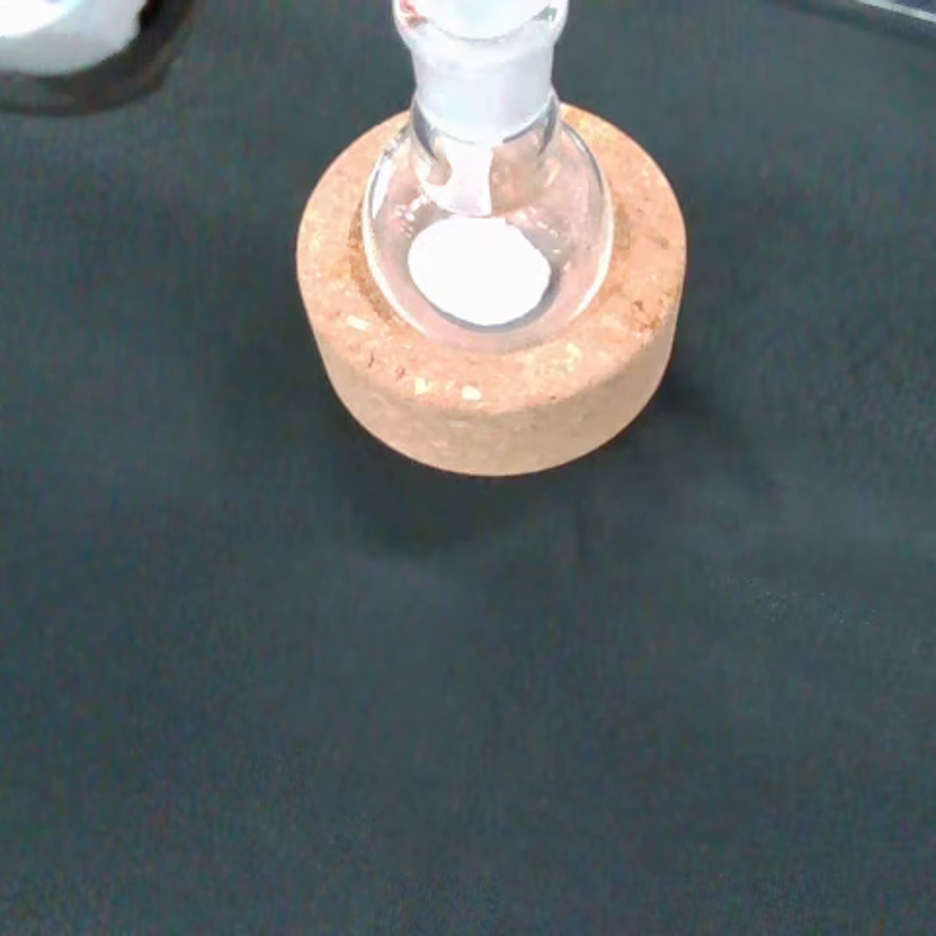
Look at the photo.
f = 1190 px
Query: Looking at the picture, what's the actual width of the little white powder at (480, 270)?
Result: ~28 millimeters
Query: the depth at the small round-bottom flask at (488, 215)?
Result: ~221 millimeters
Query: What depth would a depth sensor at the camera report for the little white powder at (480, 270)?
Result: ~229 millimeters
